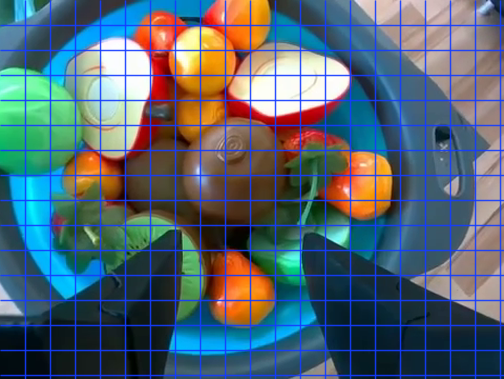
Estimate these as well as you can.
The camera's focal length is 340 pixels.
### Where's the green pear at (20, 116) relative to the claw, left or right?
left

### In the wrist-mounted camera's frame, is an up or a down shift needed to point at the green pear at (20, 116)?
up

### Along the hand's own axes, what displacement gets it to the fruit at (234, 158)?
left by 0.1 cm, up by 2.0 cm and forward by 4.1 cm

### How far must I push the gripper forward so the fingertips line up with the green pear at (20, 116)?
4.3 cm

